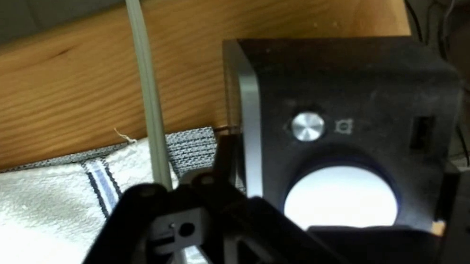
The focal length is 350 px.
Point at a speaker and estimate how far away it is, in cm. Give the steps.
Location: (342, 103)
Edges: (240, 136), (452, 132)
Span in the image = √((452 − 240)² + (136 − 132)²) = 212 px
Actual span ≈ 7.1 cm
Distance from the camera = focal length × actual span ÷ span in the image = 350 × 7.1 ÷ 212 = 11.7 cm
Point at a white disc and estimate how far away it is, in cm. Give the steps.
Location: (341, 197)
Edges: (286, 199), (394, 194)
Span in the image = √((394 − 286)² + (199 − 194)²) = 108 px
Actual span ≈ 3.8 cm
Distance from the camera = focal length × actual span ÷ span in the image = 350 × 3.8 ÷ 108 = 12.3 cm
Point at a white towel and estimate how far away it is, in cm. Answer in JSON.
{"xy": [29, 214], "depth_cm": 22.0}
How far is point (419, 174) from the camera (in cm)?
12.4
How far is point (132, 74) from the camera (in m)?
0.20
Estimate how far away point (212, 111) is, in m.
0.20
